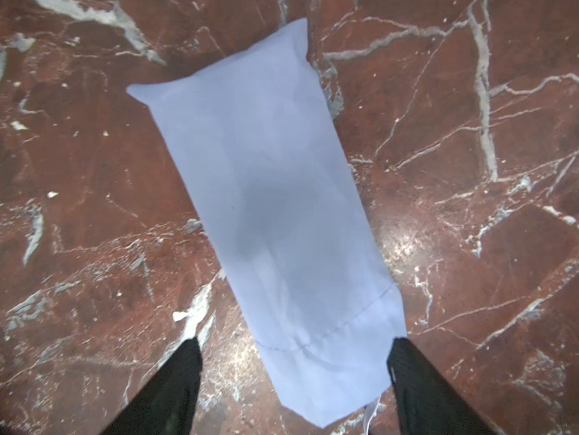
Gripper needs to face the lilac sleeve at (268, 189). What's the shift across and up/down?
0.012 m to the left and 0.033 m up

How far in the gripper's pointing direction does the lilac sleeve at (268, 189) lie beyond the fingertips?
About 0.050 m

